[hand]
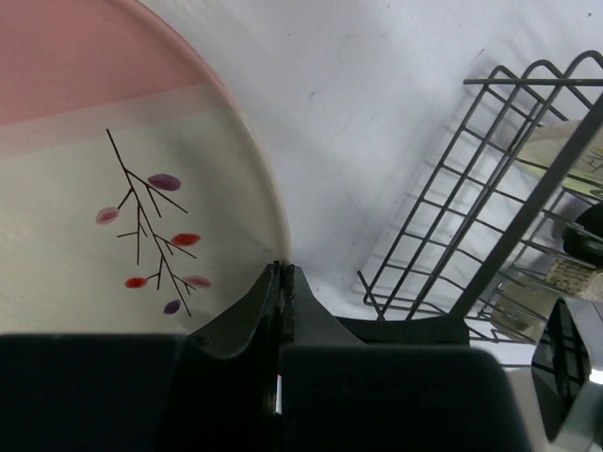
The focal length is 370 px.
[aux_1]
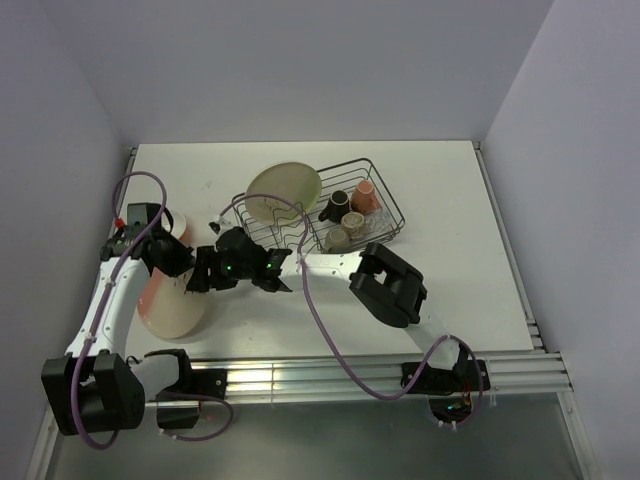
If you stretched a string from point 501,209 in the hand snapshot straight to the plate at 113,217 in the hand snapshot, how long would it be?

34.4 cm or so.

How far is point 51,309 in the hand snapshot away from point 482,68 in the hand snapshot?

32.1 cm

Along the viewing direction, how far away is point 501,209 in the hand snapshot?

That's 36.1 cm.

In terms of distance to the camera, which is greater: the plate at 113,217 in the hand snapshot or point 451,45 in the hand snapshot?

That would be point 451,45 in the hand snapshot.

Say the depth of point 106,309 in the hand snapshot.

Roughly 18.5 cm.

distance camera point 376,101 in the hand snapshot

It's 25.5 cm away.

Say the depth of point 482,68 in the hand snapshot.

It's roughly 27.5 cm from the lens.

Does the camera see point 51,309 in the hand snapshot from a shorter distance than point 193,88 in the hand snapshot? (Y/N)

N

